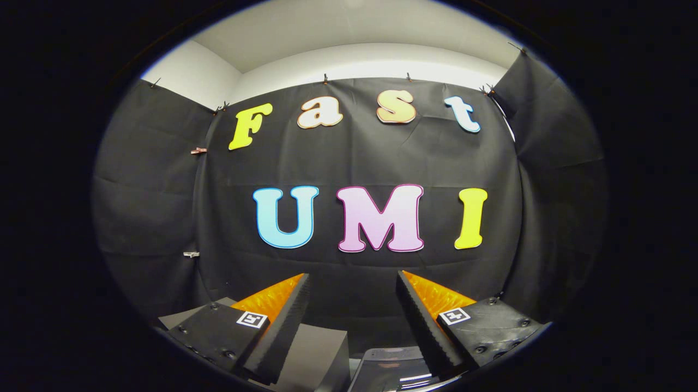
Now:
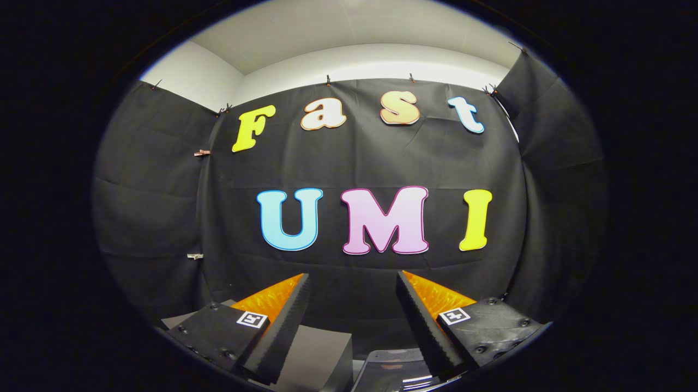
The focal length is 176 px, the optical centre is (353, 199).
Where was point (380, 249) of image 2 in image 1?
[376, 247]
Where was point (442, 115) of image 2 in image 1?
[438, 114]
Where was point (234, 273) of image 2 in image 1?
[231, 271]
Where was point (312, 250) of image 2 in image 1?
[308, 247]
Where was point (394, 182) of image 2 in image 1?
[390, 180]
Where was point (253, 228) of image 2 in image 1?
[249, 226]
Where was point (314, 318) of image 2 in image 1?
[310, 315]
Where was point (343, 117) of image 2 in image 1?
[340, 116]
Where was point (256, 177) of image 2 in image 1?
[252, 174]
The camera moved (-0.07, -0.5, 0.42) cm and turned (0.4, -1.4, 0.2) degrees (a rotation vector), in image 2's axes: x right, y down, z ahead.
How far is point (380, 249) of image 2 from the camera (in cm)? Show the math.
Match in image 1: (376, 247)
Lens distortion: too large to triangulate
Depth by eye ≈ 68.9 cm
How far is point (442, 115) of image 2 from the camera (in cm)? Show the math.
Match in image 1: (438, 114)
Lens distortion: too large to triangulate
Depth by eye ≈ 71.4 cm
